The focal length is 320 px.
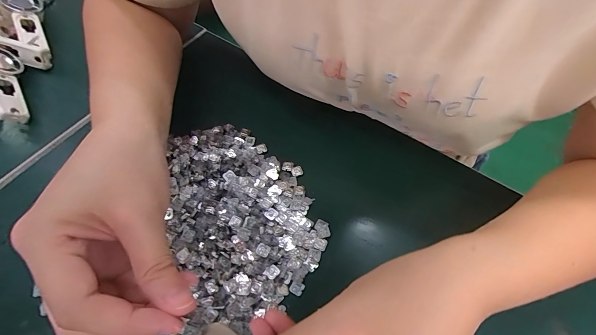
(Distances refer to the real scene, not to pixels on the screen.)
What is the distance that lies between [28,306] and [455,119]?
13.75 inches

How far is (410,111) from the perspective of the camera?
9.66 inches

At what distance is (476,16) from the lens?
0.598 feet

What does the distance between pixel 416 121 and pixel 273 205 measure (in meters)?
0.14

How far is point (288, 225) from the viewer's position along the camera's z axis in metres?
0.28

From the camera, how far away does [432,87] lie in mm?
221

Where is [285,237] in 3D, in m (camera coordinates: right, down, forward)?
(-0.010, 0.060, 0.270)

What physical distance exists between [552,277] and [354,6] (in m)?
0.20

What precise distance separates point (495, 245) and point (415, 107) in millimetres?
118

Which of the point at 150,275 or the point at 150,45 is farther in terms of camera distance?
the point at 150,45

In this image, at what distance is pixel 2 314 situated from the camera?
0.25m

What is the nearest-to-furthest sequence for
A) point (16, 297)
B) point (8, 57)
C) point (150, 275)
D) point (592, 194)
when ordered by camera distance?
point (150, 275)
point (592, 194)
point (16, 297)
point (8, 57)

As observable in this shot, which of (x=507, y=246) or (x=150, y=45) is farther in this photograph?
(x=150, y=45)

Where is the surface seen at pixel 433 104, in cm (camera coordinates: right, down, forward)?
(9.8, -4.6, 22.7)

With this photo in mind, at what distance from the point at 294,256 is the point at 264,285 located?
1.32 inches

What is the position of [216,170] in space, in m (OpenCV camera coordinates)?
(-0.075, 0.003, 0.295)

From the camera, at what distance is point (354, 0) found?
0.20 m

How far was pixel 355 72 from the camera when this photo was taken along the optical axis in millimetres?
246

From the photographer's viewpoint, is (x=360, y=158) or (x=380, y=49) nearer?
(x=380, y=49)

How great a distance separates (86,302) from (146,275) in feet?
0.08

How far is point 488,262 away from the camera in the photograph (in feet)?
0.50

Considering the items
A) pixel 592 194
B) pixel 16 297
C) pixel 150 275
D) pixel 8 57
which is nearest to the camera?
pixel 150 275

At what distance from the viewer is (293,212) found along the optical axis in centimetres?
28.1
